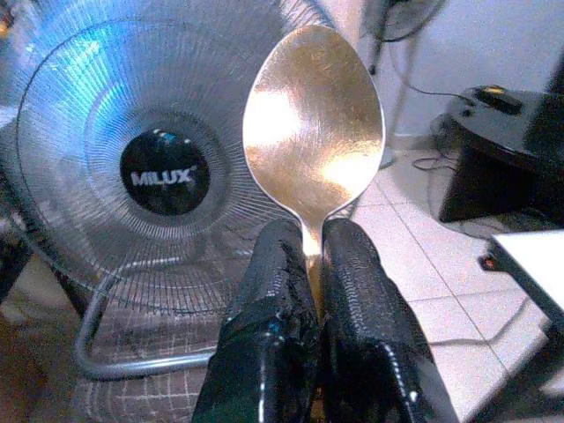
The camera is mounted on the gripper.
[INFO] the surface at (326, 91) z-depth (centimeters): 11
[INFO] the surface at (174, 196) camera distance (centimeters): 35
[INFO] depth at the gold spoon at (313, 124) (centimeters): 12
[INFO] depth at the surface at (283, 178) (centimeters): 11
